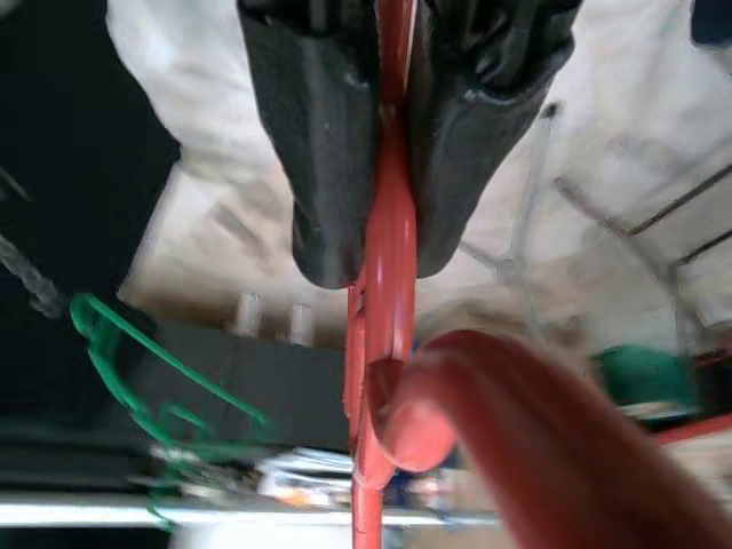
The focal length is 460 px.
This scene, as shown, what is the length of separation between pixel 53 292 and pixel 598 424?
2.075ft

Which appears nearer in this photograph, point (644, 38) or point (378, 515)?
point (378, 515)

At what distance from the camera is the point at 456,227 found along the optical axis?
7.4 cm

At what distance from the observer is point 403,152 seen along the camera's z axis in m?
0.07

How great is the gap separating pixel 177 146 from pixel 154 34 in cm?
22.3

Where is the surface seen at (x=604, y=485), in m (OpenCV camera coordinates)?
(0.025, 0.021, 0.047)

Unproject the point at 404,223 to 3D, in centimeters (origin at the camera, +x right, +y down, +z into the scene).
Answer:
(0.6, -0.9, 7.0)

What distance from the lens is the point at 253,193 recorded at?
3.981 feet

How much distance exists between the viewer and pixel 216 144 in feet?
3.52

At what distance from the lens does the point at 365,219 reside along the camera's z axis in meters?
0.07

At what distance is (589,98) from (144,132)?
90.1 centimetres

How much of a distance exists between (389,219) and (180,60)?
1016 mm

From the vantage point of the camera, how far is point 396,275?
0.07 meters

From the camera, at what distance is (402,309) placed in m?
0.07

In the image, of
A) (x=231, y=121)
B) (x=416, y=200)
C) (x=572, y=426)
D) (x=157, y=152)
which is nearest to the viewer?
(x=572, y=426)

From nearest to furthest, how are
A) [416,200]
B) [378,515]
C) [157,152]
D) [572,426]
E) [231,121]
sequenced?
[572,426] < [416,200] < [378,515] < [157,152] < [231,121]

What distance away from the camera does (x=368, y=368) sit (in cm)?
7.4

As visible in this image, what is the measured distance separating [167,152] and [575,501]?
927mm

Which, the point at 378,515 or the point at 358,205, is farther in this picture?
the point at 378,515

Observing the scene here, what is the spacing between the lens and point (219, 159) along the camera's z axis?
111.2 centimetres

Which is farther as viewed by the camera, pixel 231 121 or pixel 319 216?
pixel 231 121

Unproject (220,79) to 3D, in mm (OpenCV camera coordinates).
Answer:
(-304, -423, 938)
